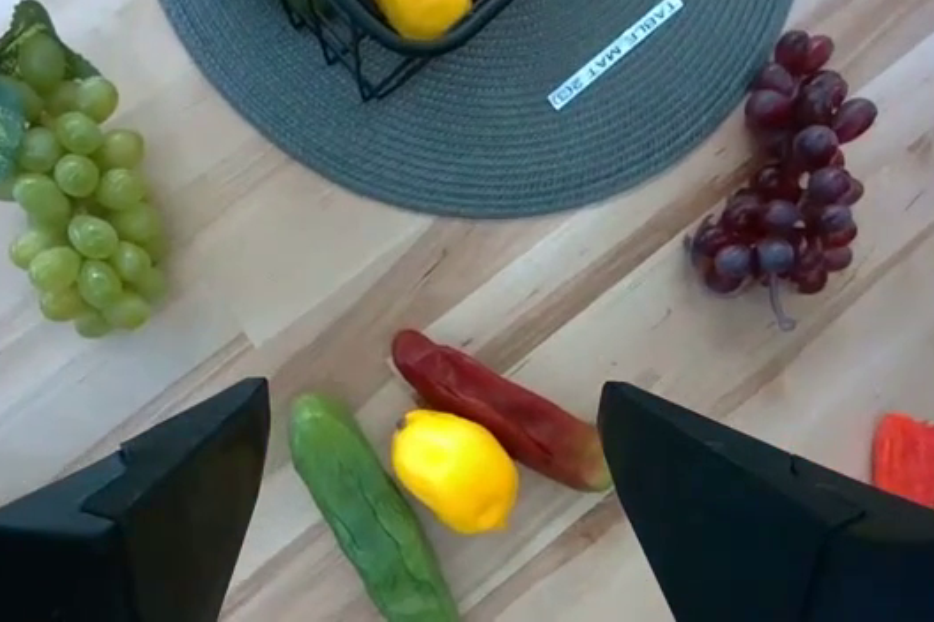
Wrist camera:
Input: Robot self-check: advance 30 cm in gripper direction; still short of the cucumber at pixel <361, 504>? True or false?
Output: False.
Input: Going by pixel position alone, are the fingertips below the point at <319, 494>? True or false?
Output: False.
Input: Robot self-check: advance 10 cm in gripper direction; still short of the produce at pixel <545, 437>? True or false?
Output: True.
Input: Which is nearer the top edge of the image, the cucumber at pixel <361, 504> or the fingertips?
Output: The fingertips.
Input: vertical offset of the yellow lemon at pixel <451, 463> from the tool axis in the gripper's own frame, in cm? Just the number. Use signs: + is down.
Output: 9.7
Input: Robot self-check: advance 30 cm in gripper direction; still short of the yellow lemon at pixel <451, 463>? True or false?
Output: False.
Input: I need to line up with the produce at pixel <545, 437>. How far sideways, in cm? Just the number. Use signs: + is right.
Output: 6.1
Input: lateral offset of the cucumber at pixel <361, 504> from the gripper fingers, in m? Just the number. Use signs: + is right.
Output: -0.026
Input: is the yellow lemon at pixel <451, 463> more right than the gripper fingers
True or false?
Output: True.
